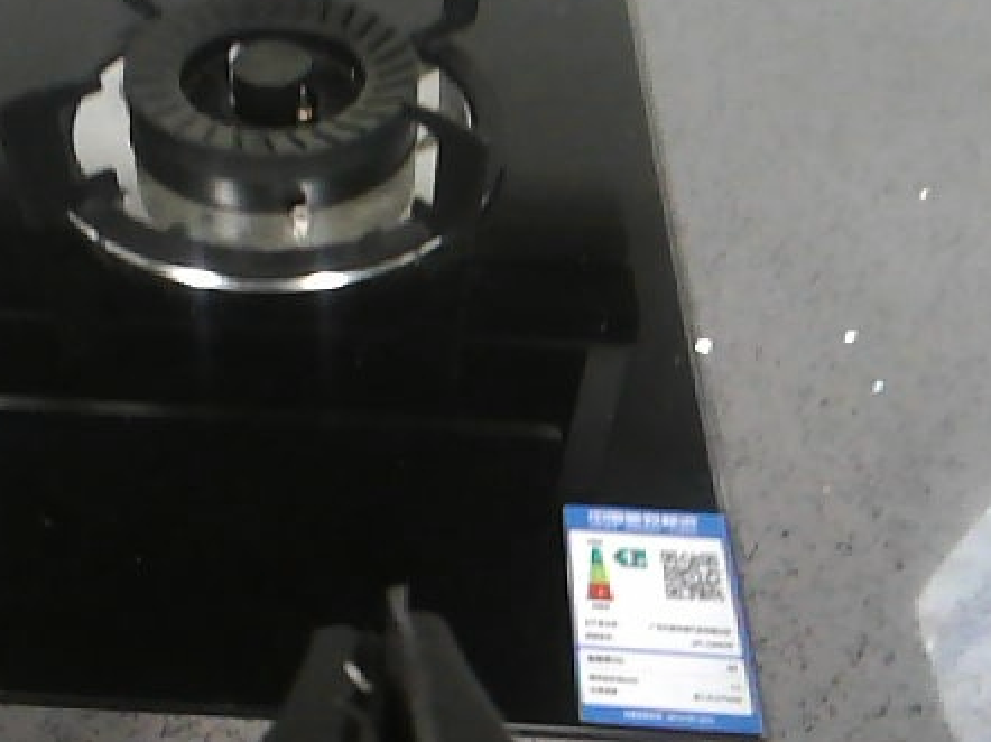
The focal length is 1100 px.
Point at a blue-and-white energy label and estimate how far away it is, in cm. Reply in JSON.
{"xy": [660, 617], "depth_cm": 29.8}
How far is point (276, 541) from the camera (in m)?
0.312
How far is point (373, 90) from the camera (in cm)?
40.1
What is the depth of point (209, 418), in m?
0.341
